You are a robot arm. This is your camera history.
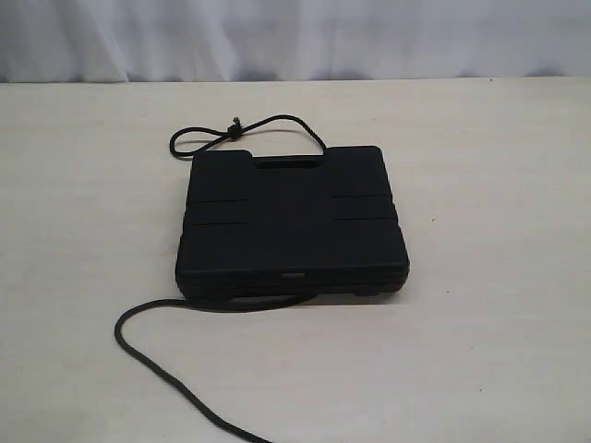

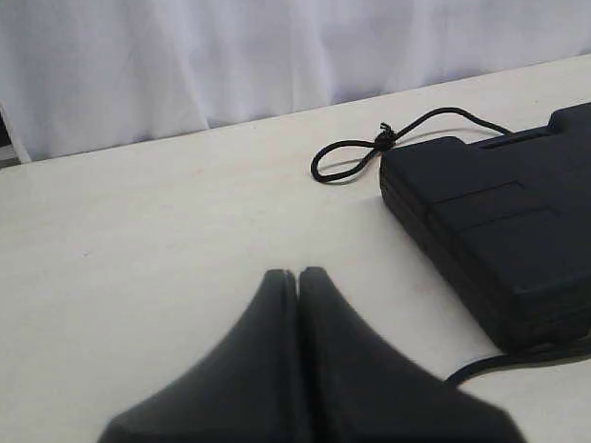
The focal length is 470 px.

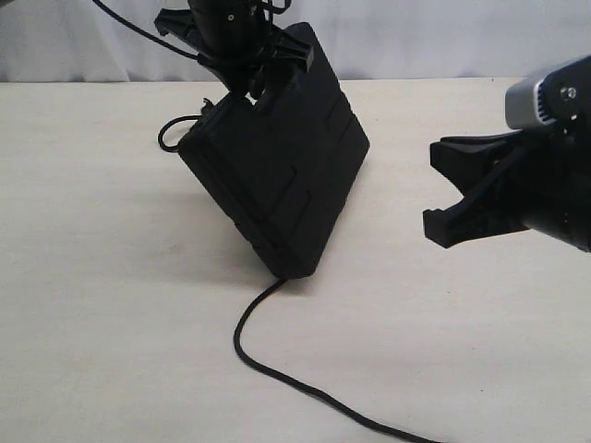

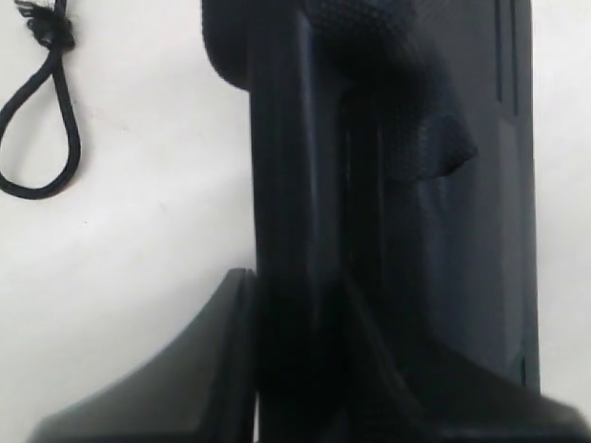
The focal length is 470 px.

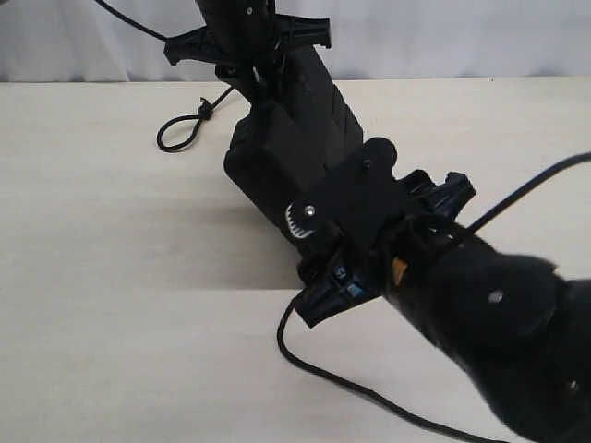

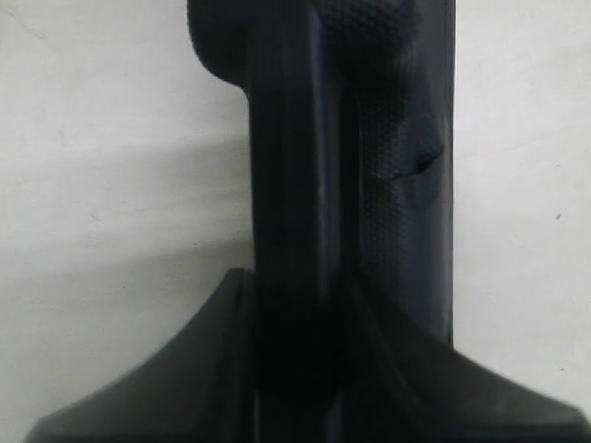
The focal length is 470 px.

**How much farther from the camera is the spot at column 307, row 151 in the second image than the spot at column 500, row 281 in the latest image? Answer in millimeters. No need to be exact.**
241 millimeters

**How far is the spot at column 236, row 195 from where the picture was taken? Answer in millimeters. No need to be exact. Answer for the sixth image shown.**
299 millimeters

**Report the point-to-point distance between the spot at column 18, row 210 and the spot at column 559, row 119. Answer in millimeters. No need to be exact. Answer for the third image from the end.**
352 millimeters

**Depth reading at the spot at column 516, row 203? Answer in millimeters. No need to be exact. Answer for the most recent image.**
338 millimeters

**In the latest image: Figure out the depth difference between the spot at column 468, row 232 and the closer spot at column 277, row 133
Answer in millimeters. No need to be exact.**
228 millimeters

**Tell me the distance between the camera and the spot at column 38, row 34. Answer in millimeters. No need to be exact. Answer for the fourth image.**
299 millimeters

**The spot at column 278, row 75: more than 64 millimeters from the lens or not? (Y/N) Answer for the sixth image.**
Y

